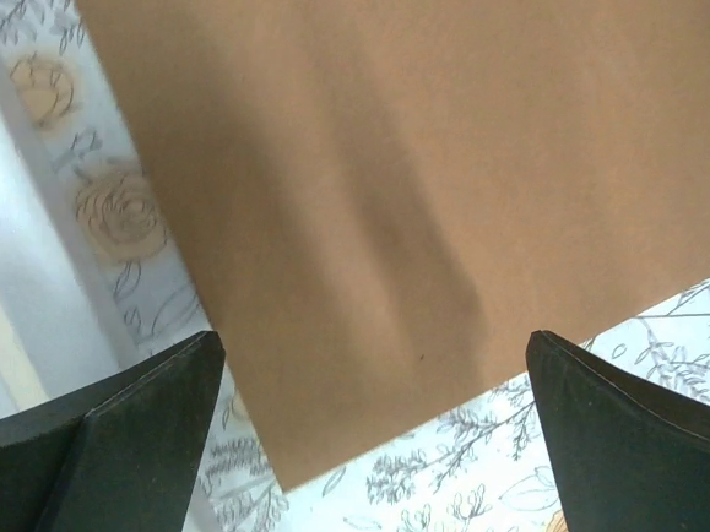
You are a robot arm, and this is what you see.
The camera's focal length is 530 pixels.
Measured from the camera, the farther of pixel x=548, y=418 and pixel x=483, y=150 is pixel x=483, y=150.
The scene depth at pixel x=660, y=323 is 203 millimeters.
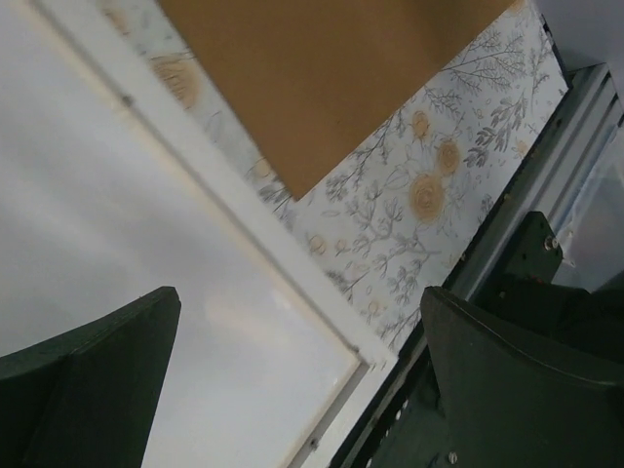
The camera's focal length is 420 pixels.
Measured from the camera, the farther of pixel x=222, y=296 and pixel x=31, y=67 is pixel x=222, y=296.
The scene depth at pixel x=306, y=395 is 262 millimeters.
